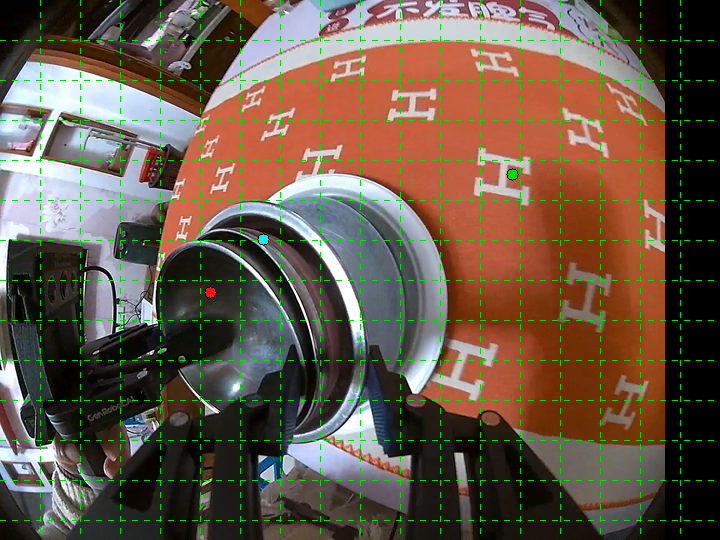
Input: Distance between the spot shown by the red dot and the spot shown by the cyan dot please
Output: Around 6.5 cm.
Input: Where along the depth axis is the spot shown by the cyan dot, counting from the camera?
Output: Around 11.1 cm.
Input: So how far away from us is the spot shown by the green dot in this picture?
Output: Around 14.6 cm.
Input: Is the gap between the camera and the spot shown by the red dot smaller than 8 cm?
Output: No.
